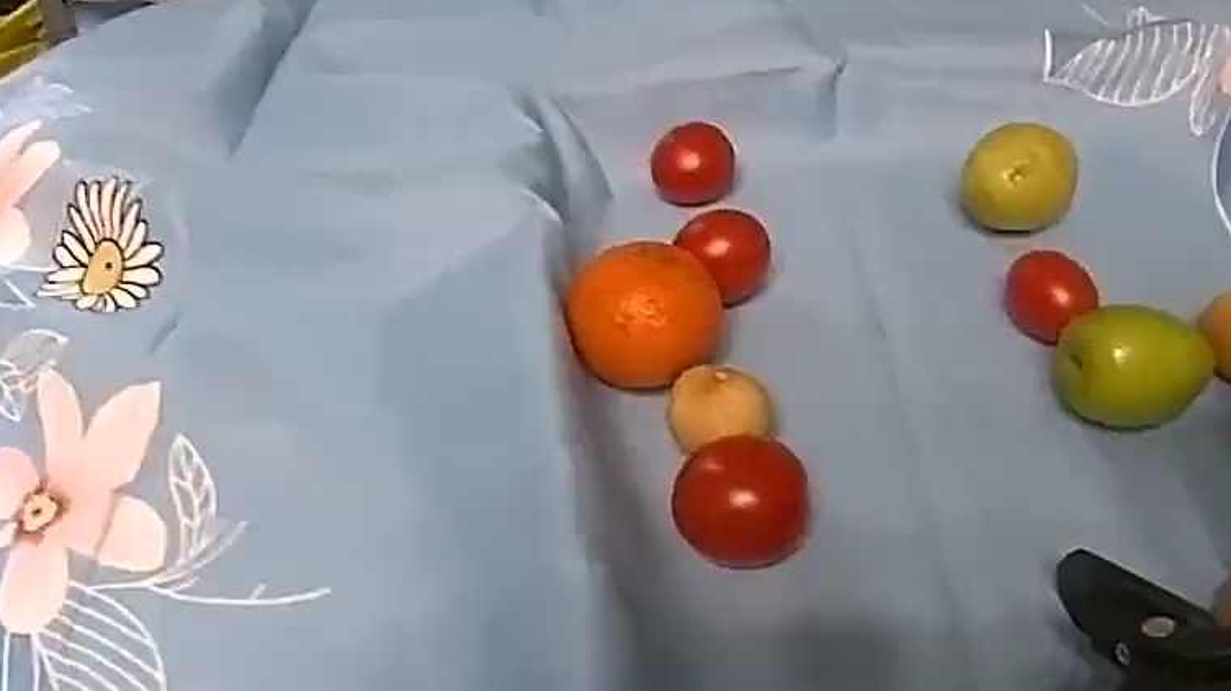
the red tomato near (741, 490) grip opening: 0.031 m
